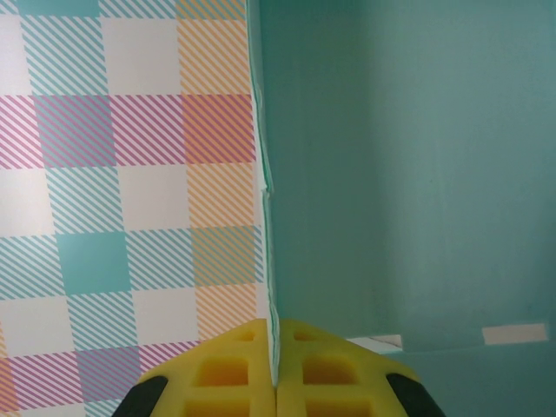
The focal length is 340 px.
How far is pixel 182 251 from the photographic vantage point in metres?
0.473

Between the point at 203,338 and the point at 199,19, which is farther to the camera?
the point at 203,338

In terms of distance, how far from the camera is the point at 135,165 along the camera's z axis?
441 millimetres

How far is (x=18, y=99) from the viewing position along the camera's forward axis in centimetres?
40.7

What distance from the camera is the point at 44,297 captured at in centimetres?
46.3

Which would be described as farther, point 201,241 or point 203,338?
point 203,338

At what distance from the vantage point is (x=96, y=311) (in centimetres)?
47.6

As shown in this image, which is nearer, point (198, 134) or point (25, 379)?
point (198, 134)

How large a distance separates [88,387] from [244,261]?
0.301 metres

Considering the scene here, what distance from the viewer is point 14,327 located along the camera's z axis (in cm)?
46.7

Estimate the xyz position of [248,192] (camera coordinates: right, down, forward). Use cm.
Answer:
(-3.3, -2.3, 46.8)

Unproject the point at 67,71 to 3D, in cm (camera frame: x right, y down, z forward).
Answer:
(-24.8, -16.6, 40.7)

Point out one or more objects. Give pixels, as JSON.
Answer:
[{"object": "paper box", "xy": [408, 173]}]

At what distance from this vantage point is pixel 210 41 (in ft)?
1.377

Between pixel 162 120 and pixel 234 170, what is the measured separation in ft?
0.365

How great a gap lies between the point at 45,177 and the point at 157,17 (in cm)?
24.4

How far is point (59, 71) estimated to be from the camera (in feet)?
1.331

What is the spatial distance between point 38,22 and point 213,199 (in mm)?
288
